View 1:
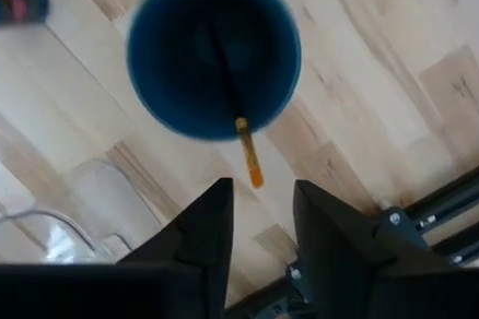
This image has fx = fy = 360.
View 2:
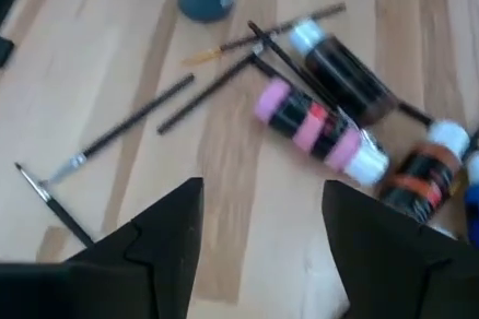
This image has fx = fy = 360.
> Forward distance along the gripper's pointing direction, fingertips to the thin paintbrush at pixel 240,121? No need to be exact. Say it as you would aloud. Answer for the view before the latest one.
Eight centimetres.
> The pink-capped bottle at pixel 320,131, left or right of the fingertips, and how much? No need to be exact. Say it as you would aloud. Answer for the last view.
Right five centimetres.
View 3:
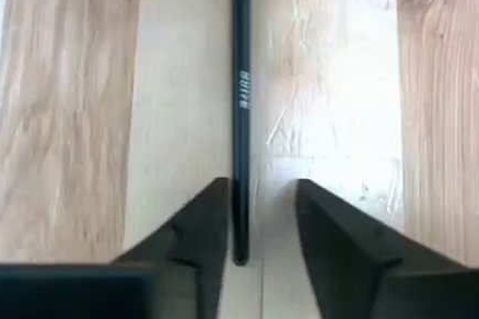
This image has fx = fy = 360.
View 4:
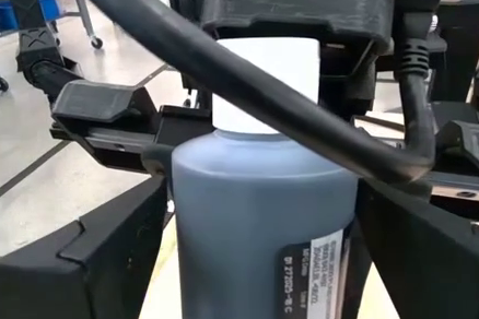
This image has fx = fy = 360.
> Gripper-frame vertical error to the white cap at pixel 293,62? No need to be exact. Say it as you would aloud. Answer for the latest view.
Up four centimetres.
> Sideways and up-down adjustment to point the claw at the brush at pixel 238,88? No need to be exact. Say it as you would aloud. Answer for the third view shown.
Left one centimetre and up three centimetres.
